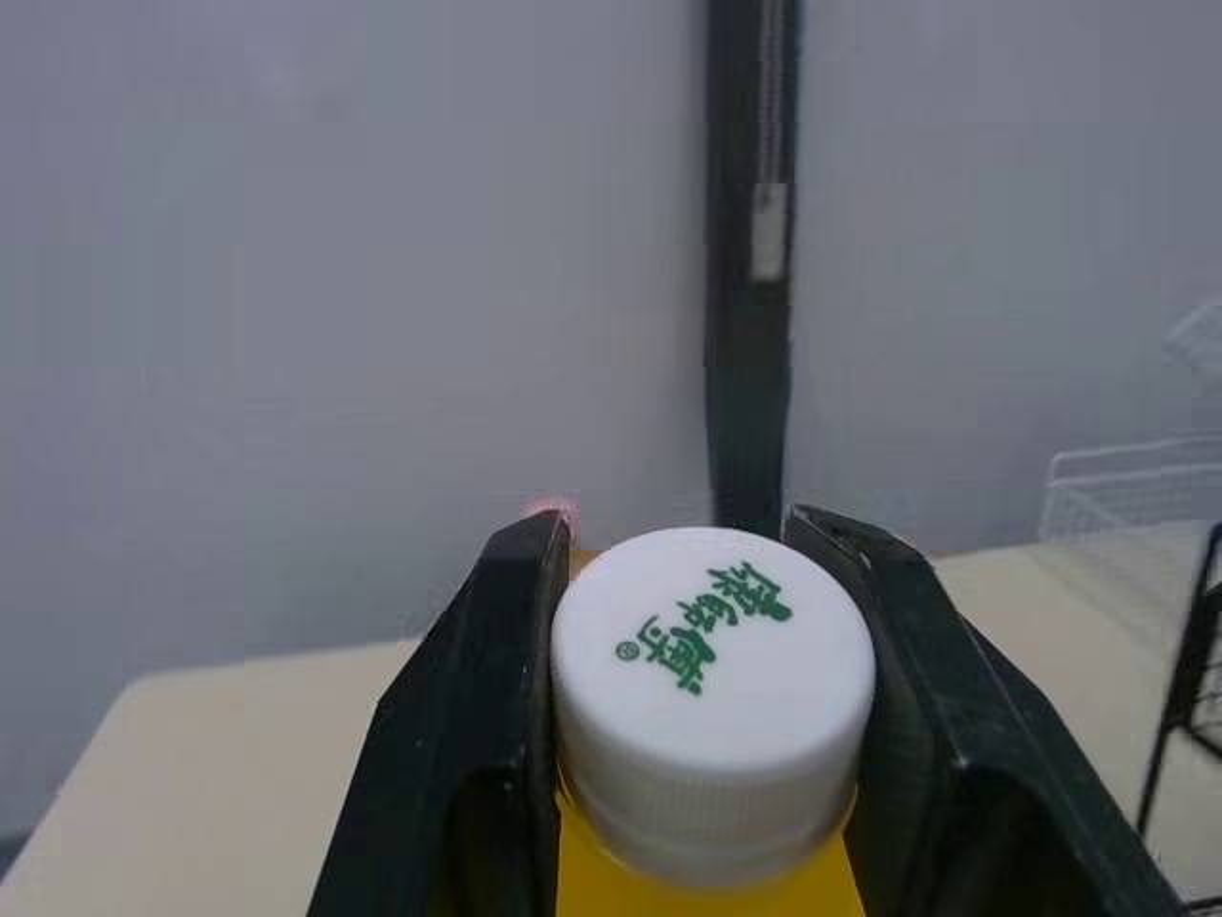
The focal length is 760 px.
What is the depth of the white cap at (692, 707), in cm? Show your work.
Real size ~ 2.8 cm
Edge pixels: (556, 707), (867, 707)
Apparent size = 867 - 556 = 311 px
Depth = focal length * real size / apparent size = 760 * 2.8 / 311 = 6.8 cm
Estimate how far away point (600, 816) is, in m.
0.069
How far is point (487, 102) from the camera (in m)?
0.562
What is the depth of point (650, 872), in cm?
6.8
